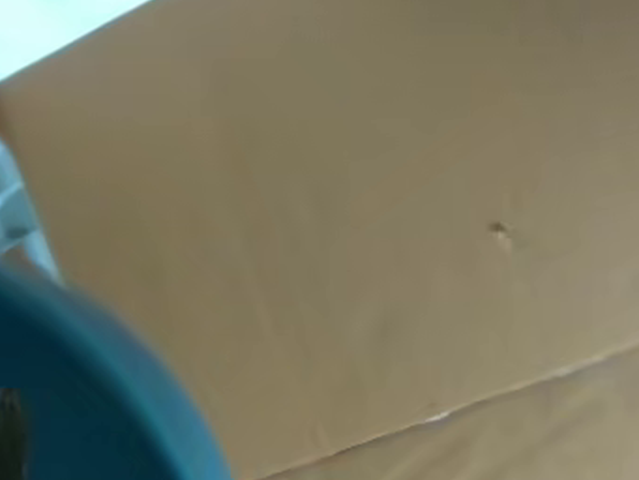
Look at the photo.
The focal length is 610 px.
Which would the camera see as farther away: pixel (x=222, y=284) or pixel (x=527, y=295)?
I think pixel (x=222, y=284).
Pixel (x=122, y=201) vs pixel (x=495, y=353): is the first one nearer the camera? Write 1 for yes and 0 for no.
0
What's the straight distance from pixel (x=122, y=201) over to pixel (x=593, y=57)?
About 40.2 cm, straight-line.
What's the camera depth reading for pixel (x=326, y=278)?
It's about 49.4 cm away.
